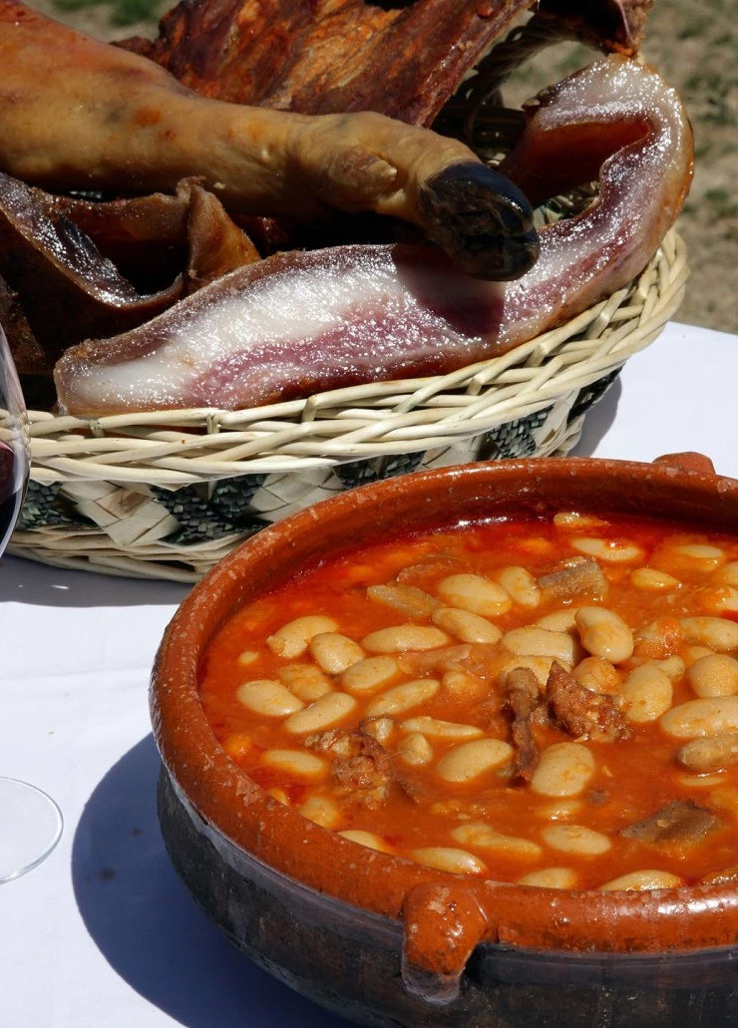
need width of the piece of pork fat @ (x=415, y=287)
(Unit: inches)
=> 2.3in.
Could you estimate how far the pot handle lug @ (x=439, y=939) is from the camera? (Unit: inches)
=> 23.2in.
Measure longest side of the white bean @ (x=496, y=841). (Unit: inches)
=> 1.1in.
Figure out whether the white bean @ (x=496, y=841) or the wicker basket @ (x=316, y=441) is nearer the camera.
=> The white bean.
